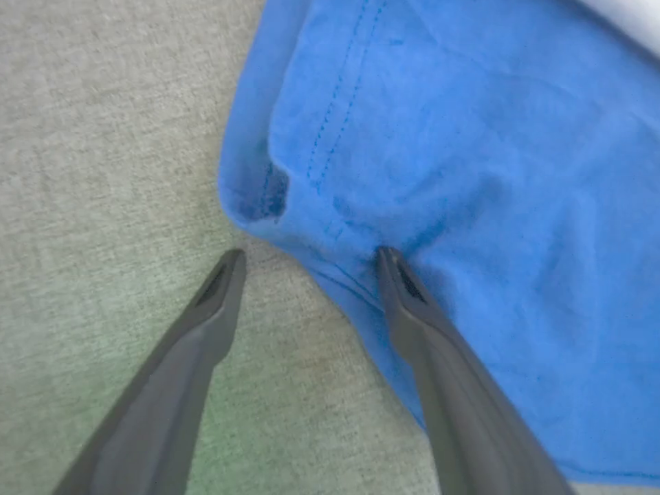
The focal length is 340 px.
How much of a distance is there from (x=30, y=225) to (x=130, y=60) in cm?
5.8

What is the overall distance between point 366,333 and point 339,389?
0.063 feet

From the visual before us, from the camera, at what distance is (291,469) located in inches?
4.02

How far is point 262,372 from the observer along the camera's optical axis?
0.100 metres

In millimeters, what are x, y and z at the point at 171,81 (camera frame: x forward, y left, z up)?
(95, 48, 50)

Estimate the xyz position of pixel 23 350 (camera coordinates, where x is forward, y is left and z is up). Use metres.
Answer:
(0.088, 0.089, -0.030)

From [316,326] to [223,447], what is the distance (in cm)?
4.5

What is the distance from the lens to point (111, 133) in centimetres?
9.2

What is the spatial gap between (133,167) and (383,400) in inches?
4.06

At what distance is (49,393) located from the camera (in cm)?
9.0

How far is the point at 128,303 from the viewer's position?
0.306 ft

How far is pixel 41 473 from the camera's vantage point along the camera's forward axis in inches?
3.54

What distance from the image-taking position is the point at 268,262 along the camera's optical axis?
3.93 inches

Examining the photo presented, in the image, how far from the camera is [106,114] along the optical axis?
3.63 inches

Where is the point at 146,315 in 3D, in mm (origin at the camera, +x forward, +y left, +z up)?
(94, 53, -20)

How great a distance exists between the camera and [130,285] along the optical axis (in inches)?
3.67

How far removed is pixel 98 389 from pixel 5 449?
0.034 metres

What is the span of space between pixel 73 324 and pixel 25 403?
0.091 feet
